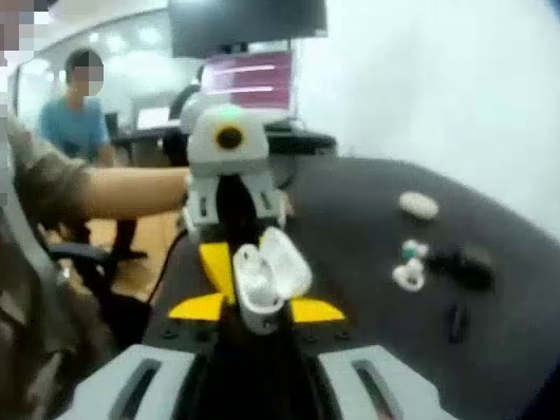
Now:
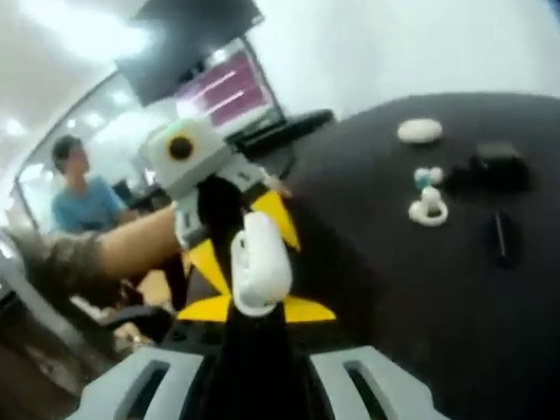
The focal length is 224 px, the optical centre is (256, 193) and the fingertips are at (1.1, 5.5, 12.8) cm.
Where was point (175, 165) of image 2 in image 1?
[216, 149]
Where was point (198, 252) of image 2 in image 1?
[211, 247]
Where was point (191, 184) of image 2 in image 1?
[217, 172]
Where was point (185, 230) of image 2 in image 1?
[200, 217]
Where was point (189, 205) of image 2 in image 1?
[207, 191]
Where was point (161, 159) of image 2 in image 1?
[205, 137]
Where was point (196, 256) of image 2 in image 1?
[208, 250]
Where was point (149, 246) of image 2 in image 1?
[139, 202]
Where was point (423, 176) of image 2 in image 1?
[412, 248]
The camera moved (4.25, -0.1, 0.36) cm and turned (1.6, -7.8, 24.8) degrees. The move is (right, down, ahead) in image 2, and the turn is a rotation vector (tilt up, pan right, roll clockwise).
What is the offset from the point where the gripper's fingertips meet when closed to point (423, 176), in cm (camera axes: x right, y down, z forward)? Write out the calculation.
In image 1: (412, 248)
Lens distortion: too large to triangulate
Depth ≈ 14.3 cm
Right of the camera ≈ 13.3 cm
Down from the camera ≈ -1.3 cm
From the fingertips = (right, down, depth) - fingertips = (13.3, -1.3, 14.3) - (1.1, 5.5, 12.8) = (12.2, -6.8, 1.5) cm
Is that point where the fingertips would close? no
